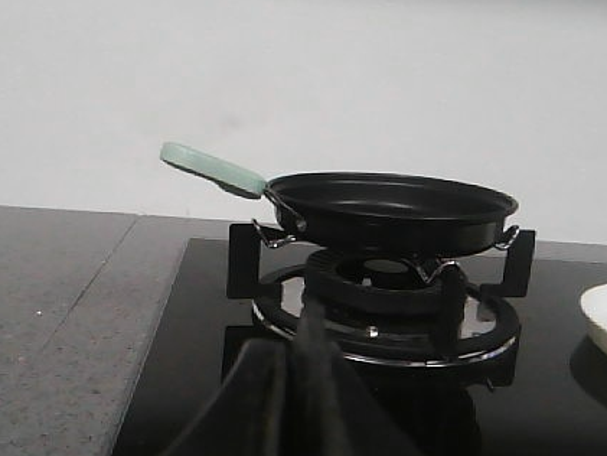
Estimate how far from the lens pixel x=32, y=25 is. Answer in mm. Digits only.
687
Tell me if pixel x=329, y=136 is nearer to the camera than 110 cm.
yep
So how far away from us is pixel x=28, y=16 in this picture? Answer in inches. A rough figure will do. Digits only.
27
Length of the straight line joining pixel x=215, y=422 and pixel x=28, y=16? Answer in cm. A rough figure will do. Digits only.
68
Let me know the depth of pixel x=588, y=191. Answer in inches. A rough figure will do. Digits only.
30
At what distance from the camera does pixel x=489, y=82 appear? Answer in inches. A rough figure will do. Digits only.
29
